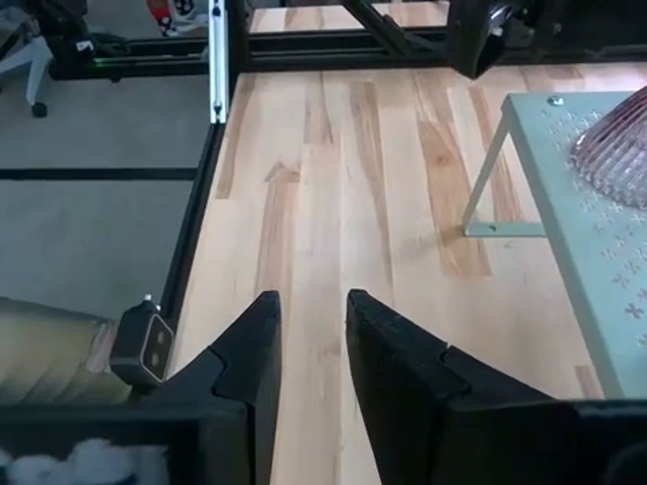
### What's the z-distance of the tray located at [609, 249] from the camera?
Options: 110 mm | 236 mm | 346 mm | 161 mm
236 mm

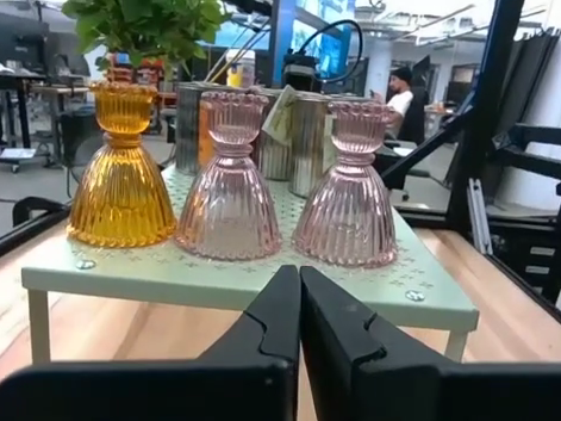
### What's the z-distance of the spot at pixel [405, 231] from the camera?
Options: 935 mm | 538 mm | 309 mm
309 mm

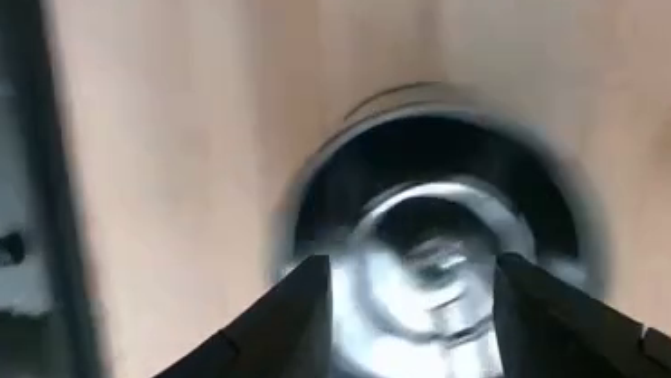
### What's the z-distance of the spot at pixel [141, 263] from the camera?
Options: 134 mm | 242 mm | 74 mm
242 mm

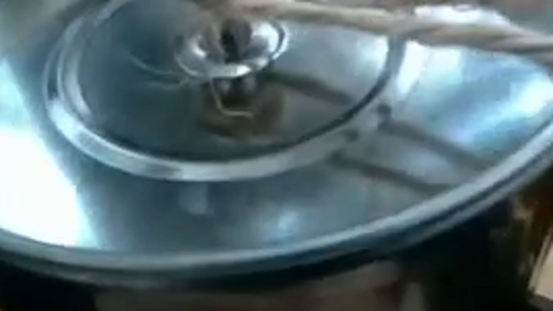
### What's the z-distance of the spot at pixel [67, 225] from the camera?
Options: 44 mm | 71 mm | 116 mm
71 mm

